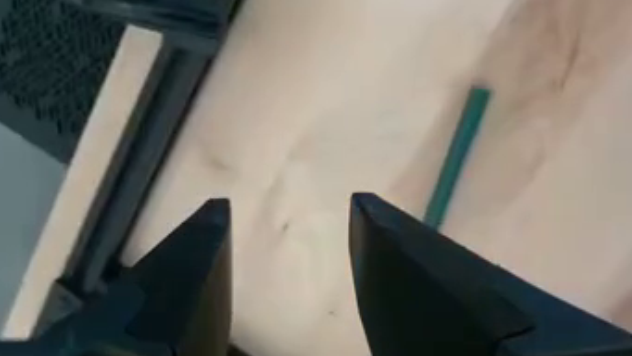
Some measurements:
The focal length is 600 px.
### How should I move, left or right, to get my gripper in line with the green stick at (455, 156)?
Right

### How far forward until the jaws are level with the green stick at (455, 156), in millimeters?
127 mm

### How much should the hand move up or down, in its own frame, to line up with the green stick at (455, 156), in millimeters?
Down: 42 mm

